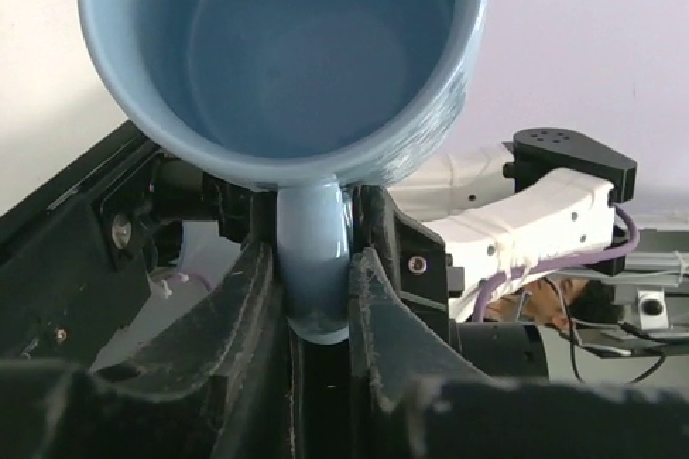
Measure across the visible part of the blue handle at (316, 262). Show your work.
Real size ≈ 1.5 cm
Opposite edges: (280, 262), (349, 262)
Apparent size = 349 − 280 = 69 px
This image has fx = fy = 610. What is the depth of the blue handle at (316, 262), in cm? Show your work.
Distance from the camera = focal length × real size ÷ apparent size = 610 × 1.5 ÷ 69 = 13.3 cm
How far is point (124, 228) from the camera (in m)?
0.535
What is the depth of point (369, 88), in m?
0.163
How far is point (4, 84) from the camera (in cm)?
39.6
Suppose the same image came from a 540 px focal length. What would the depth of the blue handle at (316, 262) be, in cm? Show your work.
Distance from the camera = focal length × real size ÷ apparent size = 540 × 1.5 ÷ 69 = 11.7 cm
